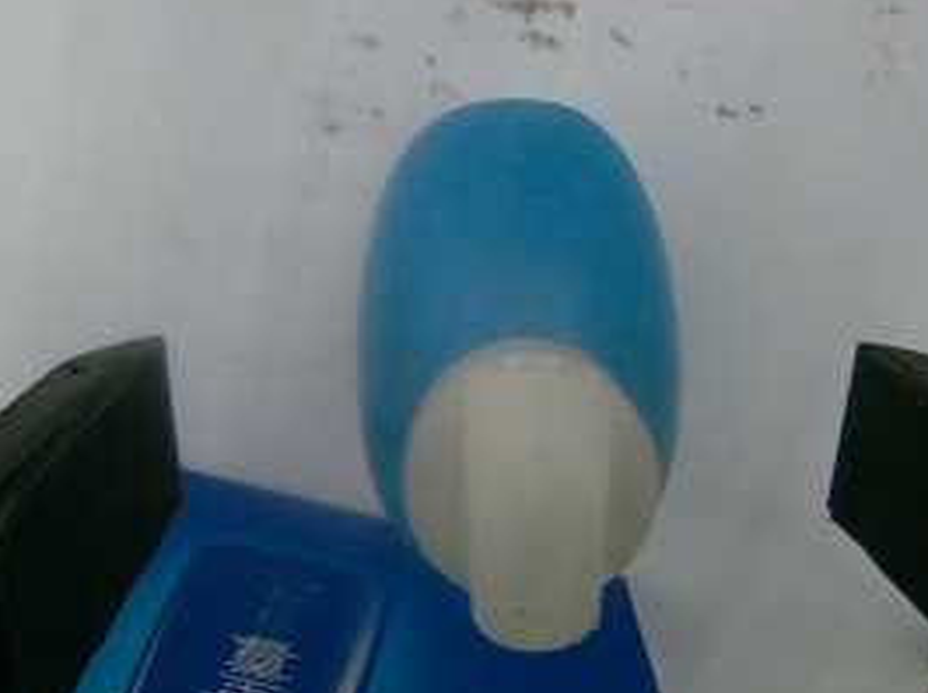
[request] The white cap at x=534, y=484 width? Reply in plain English.
[reply] Width-wise, the white cap at x=534, y=484 comes in at 3.2 centimeters.
